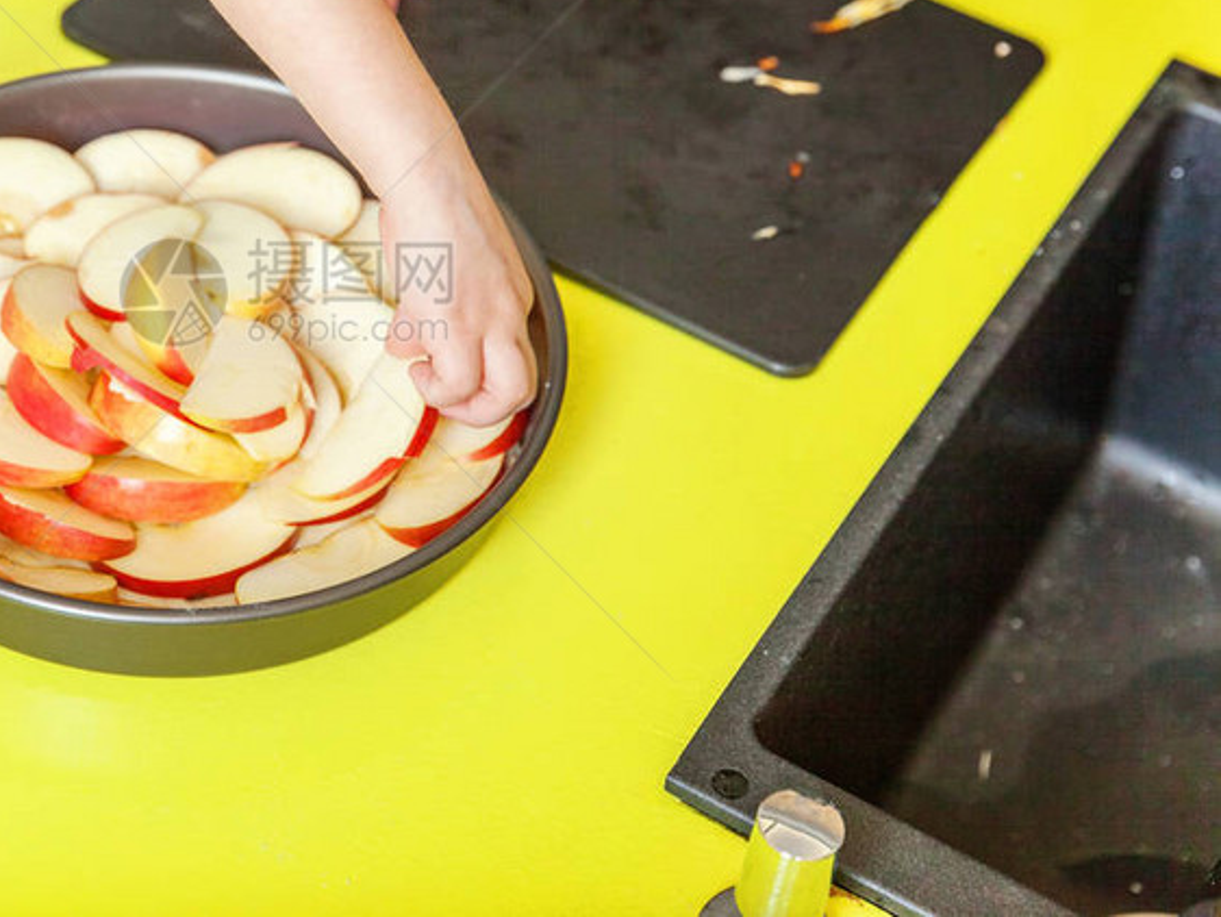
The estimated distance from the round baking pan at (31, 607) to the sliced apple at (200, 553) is 8cm.
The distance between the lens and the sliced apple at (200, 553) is 90cm.
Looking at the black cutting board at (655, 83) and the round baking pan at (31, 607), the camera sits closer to the round baking pan.
